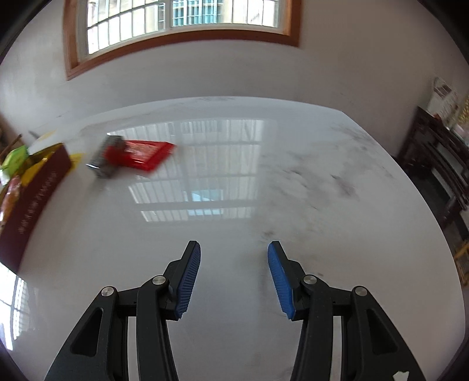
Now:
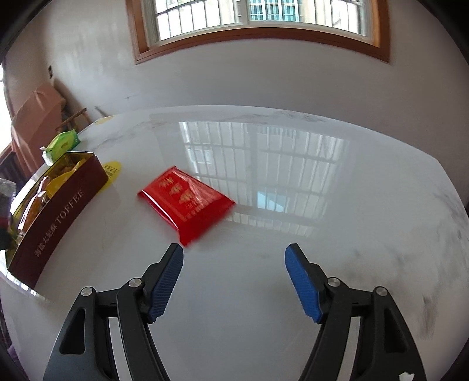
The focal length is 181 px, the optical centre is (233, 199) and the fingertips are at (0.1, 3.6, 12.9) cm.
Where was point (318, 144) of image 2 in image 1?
[238, 130]
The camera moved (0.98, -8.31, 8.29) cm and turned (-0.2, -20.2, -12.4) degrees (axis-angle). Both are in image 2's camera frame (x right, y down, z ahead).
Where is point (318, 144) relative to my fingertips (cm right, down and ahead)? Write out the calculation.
Same point in image 1: (238, 130)
Lens distortion: too large to triangulate
Depth ≈ 25.3 cm
Right of the camera ≈ 13.3 cm
Down from the camera ≈ -8.6 cm
From the fingertips = (right, down, depth) - fingertips = (13.3, -8.6, 25.3) - (0.1, 3.6, 12.9) = (13.2, -12.2, 12.4) cm
Is that point where the fingertips would close? no
